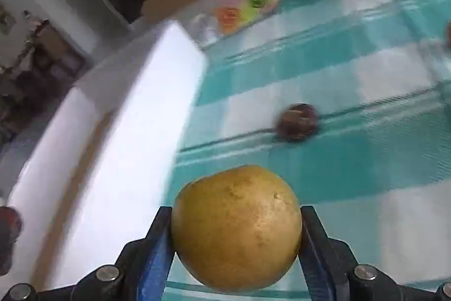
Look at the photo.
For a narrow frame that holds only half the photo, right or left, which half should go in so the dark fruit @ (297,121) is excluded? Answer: Left
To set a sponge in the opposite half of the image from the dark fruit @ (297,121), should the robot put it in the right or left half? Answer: Left
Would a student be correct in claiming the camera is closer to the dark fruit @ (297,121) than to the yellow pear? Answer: No
